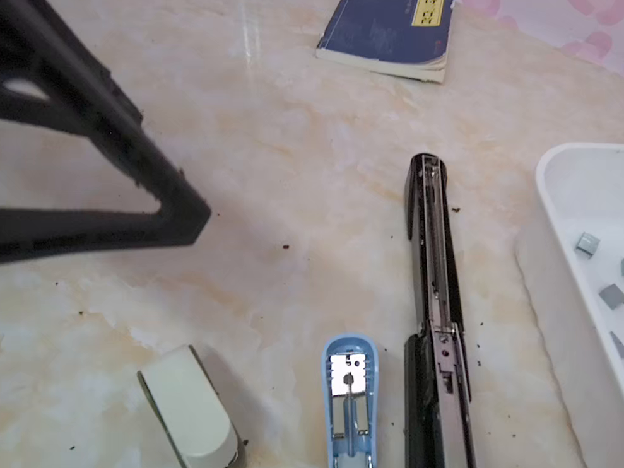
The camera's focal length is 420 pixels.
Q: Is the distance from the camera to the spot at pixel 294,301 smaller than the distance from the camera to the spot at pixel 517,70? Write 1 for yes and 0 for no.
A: 1
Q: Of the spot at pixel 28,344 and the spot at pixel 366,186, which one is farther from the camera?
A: The spot at pixel 366,186.
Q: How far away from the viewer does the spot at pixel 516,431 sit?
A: About 20.9 centimetres.
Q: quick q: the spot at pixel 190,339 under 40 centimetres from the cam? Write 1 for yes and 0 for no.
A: 1
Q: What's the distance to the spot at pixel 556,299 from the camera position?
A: About 21.9 centimetres.
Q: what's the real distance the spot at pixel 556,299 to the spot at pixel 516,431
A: About 7.3 centimetres.
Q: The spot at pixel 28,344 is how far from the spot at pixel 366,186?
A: About 22.7 centimetres.
